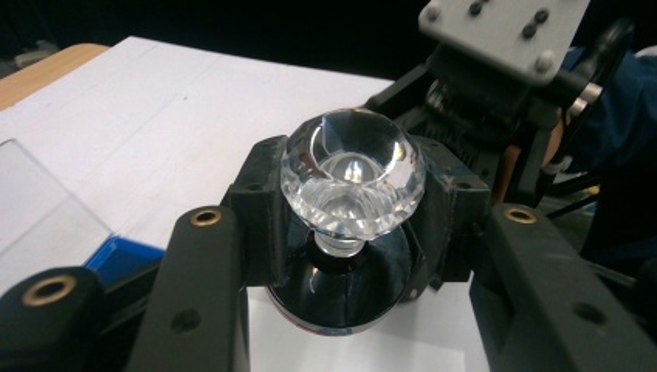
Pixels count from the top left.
### I want to know how far the point at column 563, row 39 is from the camera. No need to be exact. Tell me briefly.
122 mm from the camera.

### Quick one: the point at column 64, row 148 nearer the lens than the point at column 304, row 70? Return a boolean.
true

### Is the gap between the camera and the point at column 22, row 129 smaller than 500 mm? Return a boolean.
true

### Looking at this photo, what's the depth of the point at column 116, row 112? No need to be exact. Tell me briefly.
372 mm from the camera.

### Estimate the true distance between the point at column 563, row 39 and the point at column 304, row 70. No need to be exact. Tell me briefly.
Best guess: 381 mm.

### Is the gap between the camera and the point at column 124, row 258 smaller than 290 mm? Return a boolean.
true

### What's the depth of the point at column 58, row 169 in this frame? No need to be exact. Tell me briefly.
Roughly 304 mm from the viewpoint.

### Compute the norm of the vector from the point at column 124, row 258 to the point at column 64, row 148. No need to be exact. Answer in a sentence.
They're about 175 mm apart.

